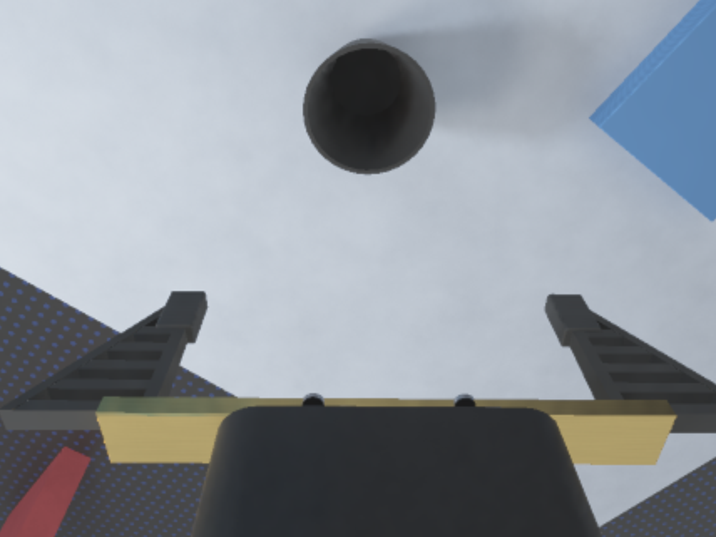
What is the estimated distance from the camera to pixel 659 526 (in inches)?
89.22

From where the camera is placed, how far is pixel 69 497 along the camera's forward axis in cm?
187.8

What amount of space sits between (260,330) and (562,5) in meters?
0.37

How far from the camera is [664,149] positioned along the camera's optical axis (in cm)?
43.6

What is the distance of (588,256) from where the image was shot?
0.51m

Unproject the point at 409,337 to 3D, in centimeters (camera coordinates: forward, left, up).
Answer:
(55.5, -4.9, -6.5)

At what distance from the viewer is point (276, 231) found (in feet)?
1.62

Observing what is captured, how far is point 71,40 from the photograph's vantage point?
1.348 feet

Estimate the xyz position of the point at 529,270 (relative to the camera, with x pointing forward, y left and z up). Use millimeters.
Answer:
(517, -152, -1)

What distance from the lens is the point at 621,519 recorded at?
2.24 metres

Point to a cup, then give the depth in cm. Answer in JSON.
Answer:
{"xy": [368, 107], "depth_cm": 43.5}

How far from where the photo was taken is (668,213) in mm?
490
